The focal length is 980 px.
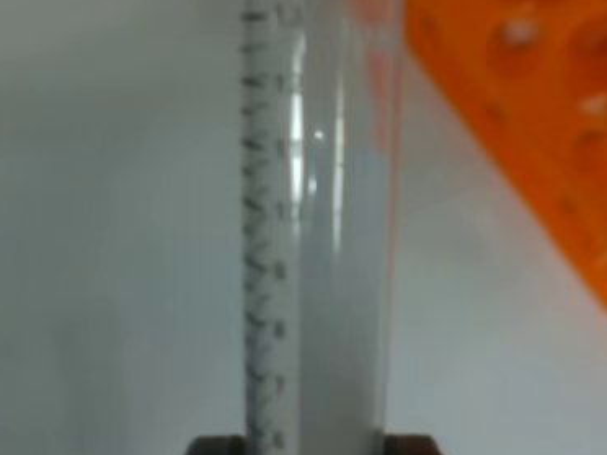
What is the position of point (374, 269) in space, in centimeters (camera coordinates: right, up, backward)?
(2.3, -1.4, -31.6)

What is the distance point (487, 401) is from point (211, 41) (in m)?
0.149

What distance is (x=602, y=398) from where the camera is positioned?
0.998ft

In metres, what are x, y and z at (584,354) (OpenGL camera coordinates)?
(0.087, -0.039, -0.307)

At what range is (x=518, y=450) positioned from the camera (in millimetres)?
303

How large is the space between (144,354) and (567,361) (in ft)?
0.438

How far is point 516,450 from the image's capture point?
0.994 feet

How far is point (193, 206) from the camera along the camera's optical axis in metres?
0.324

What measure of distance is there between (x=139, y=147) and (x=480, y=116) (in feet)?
0.368

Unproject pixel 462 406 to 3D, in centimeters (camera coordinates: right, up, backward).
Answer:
(5.0, -5.6, -30.7)

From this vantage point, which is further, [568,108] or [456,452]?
[456,452]

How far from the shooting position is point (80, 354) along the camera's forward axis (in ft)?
1.046

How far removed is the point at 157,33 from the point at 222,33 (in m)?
0.023

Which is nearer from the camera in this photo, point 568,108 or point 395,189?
point 568,108

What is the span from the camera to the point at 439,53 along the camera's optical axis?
12.05 inches

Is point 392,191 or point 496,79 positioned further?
point 392,191

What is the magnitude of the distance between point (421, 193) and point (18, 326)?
0.458 ft

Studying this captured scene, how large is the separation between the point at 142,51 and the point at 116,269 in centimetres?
7.5

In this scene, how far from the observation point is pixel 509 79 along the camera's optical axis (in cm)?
26.9

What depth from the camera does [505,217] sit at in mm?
317

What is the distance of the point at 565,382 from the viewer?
0.306 meters
